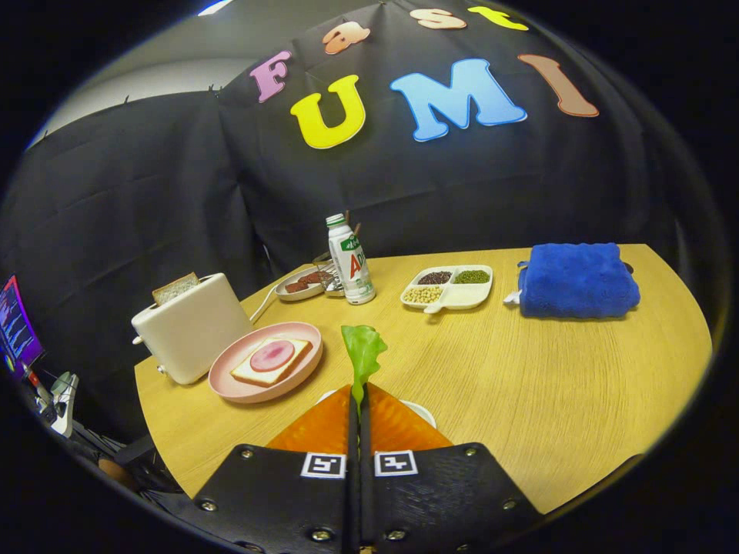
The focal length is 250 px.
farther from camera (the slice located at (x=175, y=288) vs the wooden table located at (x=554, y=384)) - the slice
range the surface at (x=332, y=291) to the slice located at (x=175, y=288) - 357 millimetres
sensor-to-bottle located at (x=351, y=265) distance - 483 millimetres
